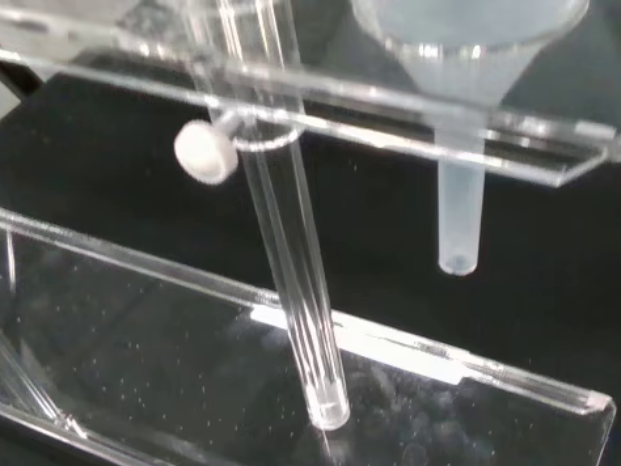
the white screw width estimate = 1.3 cm
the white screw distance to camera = 18.1 cm
